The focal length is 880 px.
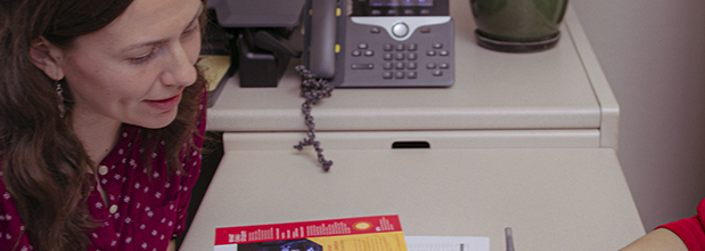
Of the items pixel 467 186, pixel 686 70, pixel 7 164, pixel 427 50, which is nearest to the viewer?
pixel 7 164

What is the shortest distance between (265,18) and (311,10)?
0.07m

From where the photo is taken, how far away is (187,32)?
3.32 feet

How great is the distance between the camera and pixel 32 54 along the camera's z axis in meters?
0.95

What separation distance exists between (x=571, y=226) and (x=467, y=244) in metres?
0.14

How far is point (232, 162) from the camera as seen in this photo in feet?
4.45

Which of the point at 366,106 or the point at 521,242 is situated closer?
the point at 521,242

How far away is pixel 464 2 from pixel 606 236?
928mm

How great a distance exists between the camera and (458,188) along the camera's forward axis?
120 centimetres

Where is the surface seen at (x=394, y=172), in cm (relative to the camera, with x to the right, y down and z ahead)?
(6, 7, 127)

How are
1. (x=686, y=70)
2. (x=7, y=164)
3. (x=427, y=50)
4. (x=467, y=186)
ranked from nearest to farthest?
(x=7, y=164) → (x=467, y=186) → (x=427, y=50) → (x=686, y=70)

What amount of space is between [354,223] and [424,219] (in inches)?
3.5

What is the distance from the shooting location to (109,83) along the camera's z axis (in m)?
0.96

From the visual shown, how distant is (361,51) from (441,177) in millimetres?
330

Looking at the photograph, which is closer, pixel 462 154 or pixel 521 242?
pixel 521 242

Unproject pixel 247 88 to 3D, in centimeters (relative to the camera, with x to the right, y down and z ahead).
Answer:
(-17, -6, 150)

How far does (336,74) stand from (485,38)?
0.31 metres

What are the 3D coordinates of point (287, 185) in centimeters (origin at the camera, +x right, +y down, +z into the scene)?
(-9, 8, 126)

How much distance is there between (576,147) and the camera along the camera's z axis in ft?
4.35

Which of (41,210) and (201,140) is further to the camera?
(201,140)

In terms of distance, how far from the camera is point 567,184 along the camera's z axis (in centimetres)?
119

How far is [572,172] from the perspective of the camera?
1.23m

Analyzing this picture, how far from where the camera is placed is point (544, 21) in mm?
1544
